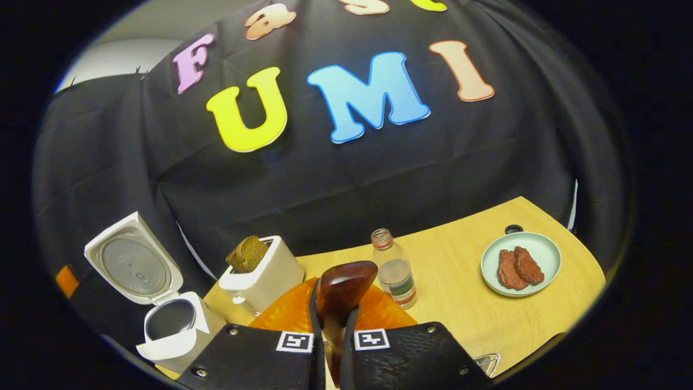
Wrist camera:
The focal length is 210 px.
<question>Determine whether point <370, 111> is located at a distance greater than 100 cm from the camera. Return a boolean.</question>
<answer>false</answer>
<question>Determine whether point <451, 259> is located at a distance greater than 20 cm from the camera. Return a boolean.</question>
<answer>true</answer>
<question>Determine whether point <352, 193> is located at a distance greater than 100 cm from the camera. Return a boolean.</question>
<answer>false</answer>
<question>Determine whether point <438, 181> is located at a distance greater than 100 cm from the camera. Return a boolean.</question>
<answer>false</answer>
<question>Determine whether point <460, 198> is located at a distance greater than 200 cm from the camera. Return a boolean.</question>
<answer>false</answer>
